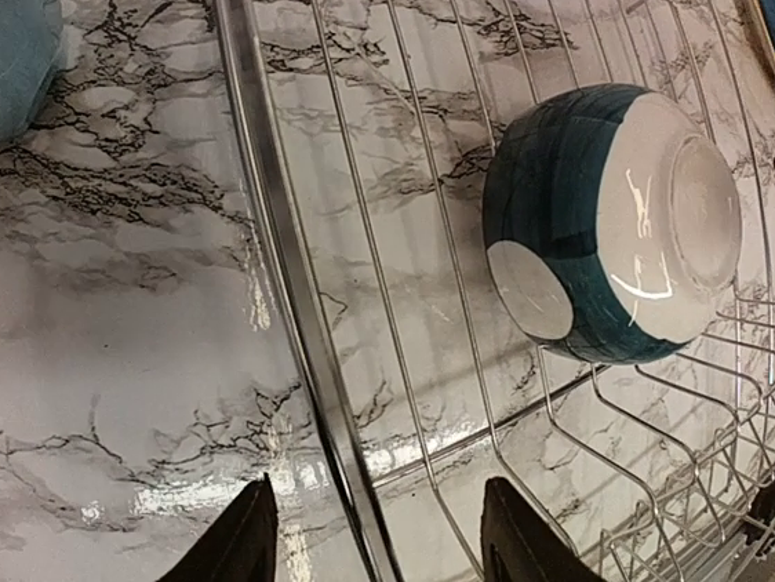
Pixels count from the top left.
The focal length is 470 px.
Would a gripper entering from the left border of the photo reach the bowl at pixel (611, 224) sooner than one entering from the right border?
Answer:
No.
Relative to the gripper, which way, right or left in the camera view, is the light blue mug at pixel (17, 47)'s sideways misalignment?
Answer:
Left.
